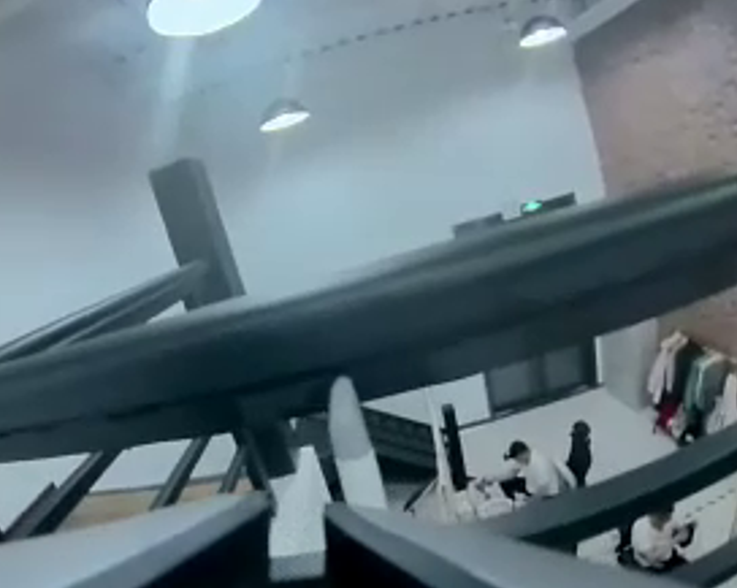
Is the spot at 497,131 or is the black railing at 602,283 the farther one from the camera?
the spot at 497,131
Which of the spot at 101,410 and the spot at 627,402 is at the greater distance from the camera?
the spot at 627,402
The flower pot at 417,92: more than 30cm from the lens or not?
can't see any flower pot
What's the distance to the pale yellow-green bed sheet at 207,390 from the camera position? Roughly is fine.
no pale yellow-green bed sheet in this image
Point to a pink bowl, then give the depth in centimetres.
not in this picture
